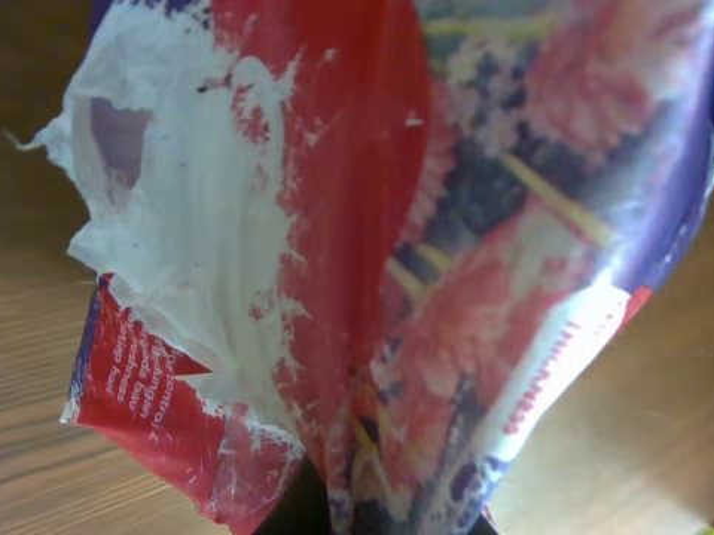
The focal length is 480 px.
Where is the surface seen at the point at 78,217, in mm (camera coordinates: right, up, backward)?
(-92, 17, -163)

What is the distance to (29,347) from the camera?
0.17 metres

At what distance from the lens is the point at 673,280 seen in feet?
1.07

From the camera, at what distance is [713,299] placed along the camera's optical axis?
1.176 ft

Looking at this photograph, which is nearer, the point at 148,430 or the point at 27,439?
the point at 148,430

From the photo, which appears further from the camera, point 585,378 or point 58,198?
point 585,378

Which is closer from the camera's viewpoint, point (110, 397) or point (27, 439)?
point (110, 397)

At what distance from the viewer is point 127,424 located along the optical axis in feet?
0.44

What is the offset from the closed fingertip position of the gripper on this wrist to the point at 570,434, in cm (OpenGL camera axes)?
(14.3, -8.0, -22.8)

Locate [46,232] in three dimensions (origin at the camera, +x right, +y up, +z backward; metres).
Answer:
(-0.101, 0.011, -0.161)

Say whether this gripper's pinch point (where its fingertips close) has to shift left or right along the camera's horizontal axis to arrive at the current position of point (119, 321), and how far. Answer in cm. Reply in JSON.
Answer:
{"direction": "left", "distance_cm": 6.6}

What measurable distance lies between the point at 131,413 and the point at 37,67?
0.352ft

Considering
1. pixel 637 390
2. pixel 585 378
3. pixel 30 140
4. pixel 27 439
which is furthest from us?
pixel 637 390

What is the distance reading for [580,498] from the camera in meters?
0.35

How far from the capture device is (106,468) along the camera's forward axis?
0.627ft

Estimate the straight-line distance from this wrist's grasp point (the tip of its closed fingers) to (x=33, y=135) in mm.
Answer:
140

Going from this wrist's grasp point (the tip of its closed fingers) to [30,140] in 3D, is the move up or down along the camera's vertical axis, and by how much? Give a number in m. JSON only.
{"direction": "up", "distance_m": 0.074}

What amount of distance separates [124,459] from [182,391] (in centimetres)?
8.7

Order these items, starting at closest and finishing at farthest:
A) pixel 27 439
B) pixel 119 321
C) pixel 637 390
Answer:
pixel 119 321, pixel 27 439, pixel 637 390

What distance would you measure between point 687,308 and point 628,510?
17.9 cm

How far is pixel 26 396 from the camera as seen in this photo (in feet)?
0.56

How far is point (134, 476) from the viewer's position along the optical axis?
197 millimetres

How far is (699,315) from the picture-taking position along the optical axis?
35.6cm

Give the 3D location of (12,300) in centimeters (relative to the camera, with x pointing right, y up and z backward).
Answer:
(-11.3, -1.1, -16.2)

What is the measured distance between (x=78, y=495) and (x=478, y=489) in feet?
0.62

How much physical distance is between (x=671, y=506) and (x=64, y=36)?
1.792ft

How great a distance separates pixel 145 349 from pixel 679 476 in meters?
0.47
